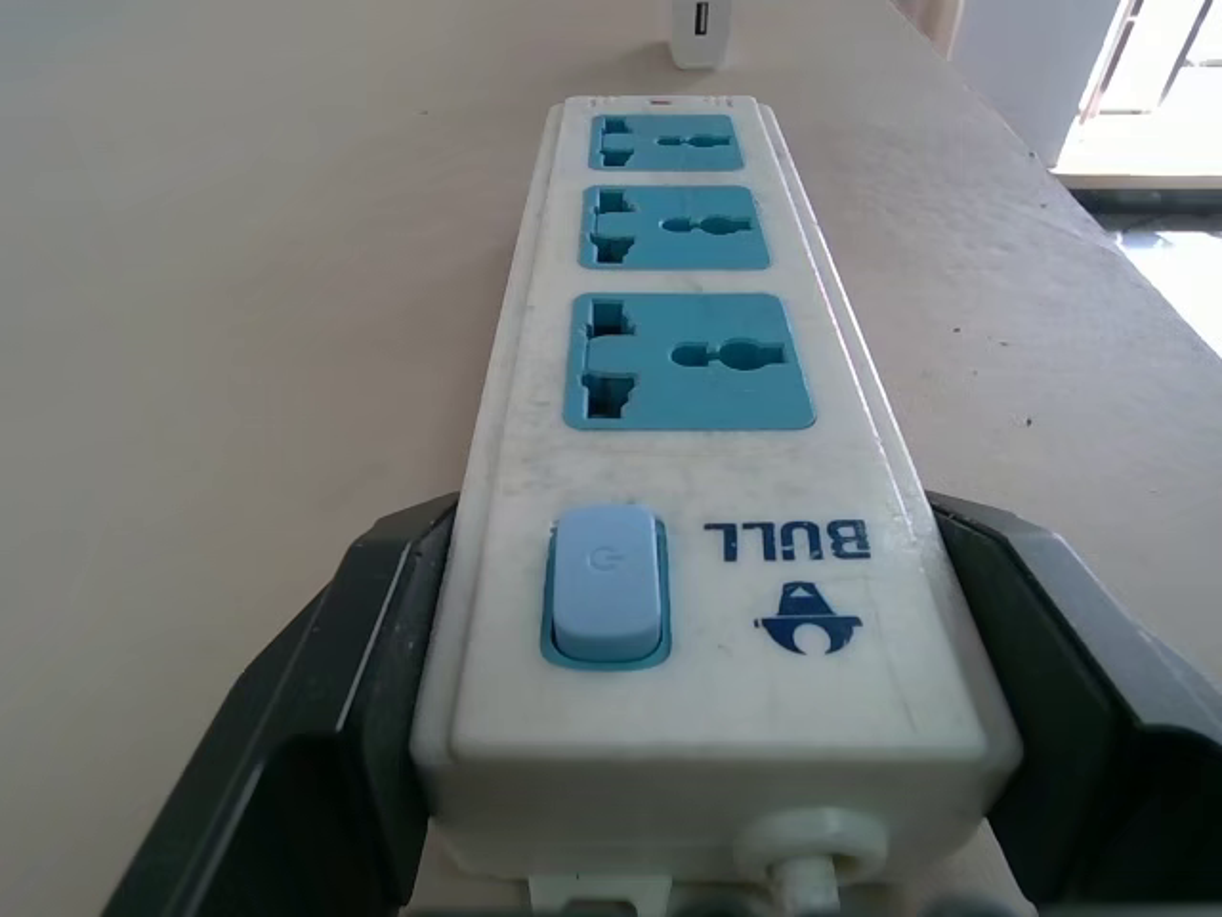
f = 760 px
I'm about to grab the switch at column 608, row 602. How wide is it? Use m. 0.011
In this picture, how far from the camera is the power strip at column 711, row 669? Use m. 0.072
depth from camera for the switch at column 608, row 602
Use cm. 7.4
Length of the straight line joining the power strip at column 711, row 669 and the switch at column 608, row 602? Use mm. 12
